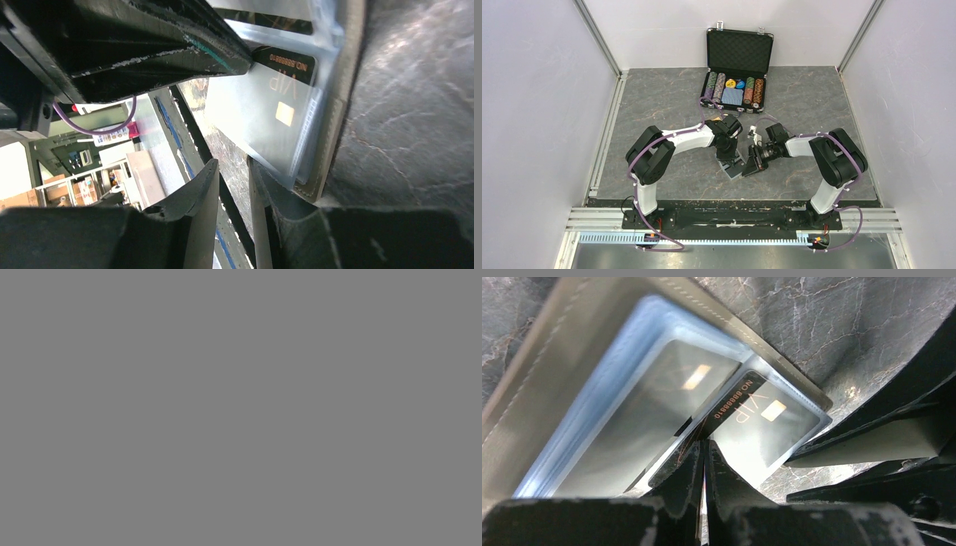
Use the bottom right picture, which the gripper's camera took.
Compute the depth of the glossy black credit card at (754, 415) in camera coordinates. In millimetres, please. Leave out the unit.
150
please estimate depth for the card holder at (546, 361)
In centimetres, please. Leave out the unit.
10.1
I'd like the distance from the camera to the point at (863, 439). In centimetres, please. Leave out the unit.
14.2
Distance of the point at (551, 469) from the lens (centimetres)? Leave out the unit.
12.7
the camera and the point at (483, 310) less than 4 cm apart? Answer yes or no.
No
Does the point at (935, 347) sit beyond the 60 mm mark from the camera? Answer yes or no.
Yes
